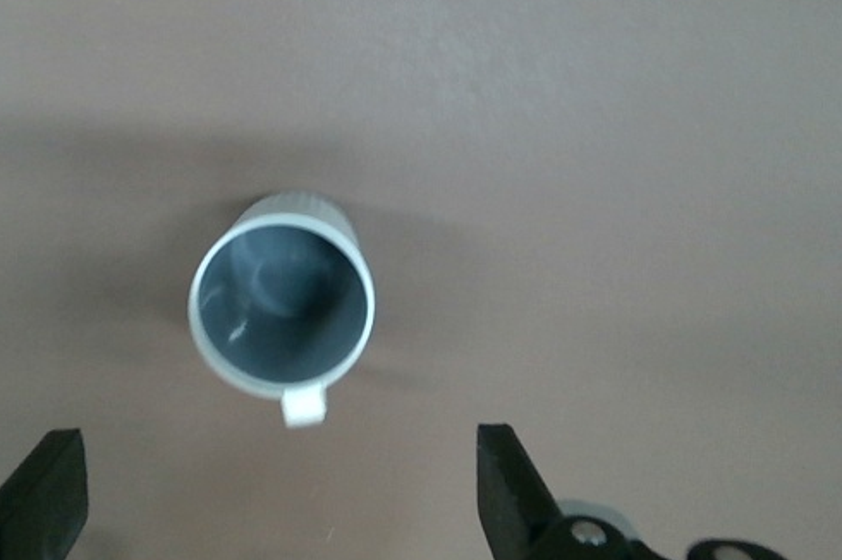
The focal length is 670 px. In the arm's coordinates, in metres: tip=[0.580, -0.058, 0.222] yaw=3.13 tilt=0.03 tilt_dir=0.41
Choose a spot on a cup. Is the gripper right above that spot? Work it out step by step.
Cup: at (280, 301)
Going straight down, the gripper lands at: (313, 251)
Gap right in the image ≈ -0.020 m
Gap up in the image ≈ -0.030 m
Image right, in the arm's axes = (cos(yaw), sin(yaw)) = (cos(3.13), sin(3.13)) = (-1.000, 0.012)
Image up, in the arm's axes = (-sin(yaw), cos(yaw)) = (-0.012, -1.000)
Move = gap right · image right + gap up · image up = -0.020 · (-1.000, 0.012) + (-0.030) · (-0.012, -1.000) = (0.020, 0.030) m
Goal = tip + move = (0.580, -0.058) + (0.020, 0.030) = (0.600, -0.028) m
Length of the move = √(0.020² + 0.030²) = 0.036 m
Lined up (within 0.02 m)? 0.036 ≥ 0.02, so no
